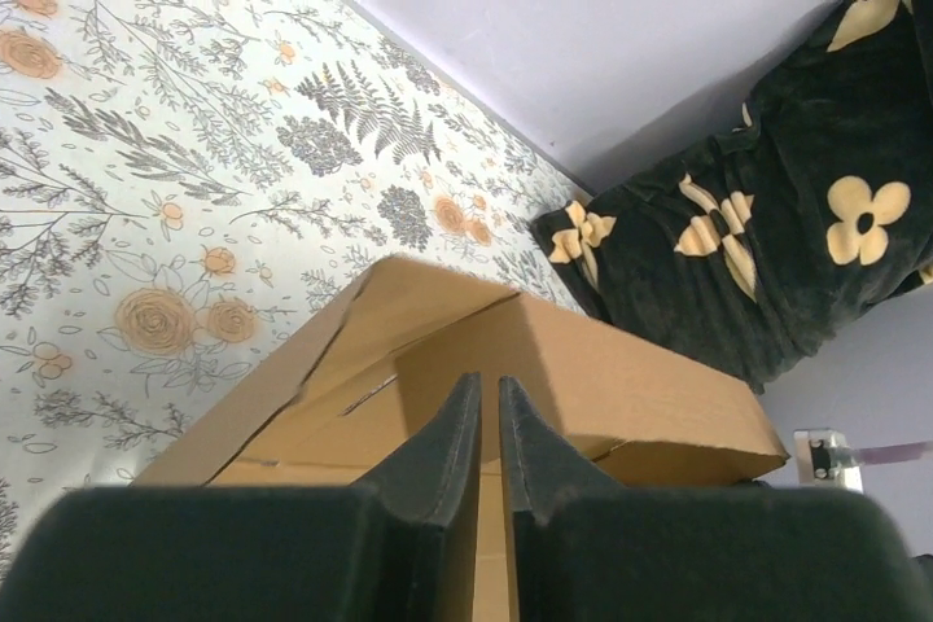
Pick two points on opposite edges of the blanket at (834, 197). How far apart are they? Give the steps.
Actual span ≈ 32.1 cm
Edge pixels: (766, 75), (890, 297)
Span in pixels = √((890 − 766)² + (297 − 75)²) = 254 px
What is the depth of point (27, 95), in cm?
29.3
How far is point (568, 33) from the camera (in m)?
0.614
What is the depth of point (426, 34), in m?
0.602
